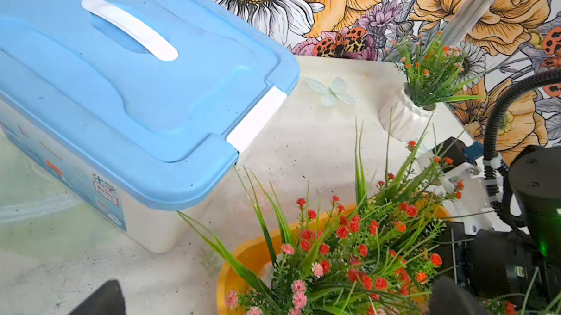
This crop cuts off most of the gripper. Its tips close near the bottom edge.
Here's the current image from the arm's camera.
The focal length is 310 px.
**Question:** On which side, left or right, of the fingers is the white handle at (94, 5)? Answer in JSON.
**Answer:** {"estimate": "left"}

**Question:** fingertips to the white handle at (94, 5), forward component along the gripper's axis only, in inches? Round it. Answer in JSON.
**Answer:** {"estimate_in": 11}

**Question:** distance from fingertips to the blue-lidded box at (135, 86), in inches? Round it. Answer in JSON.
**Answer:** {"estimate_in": 9}

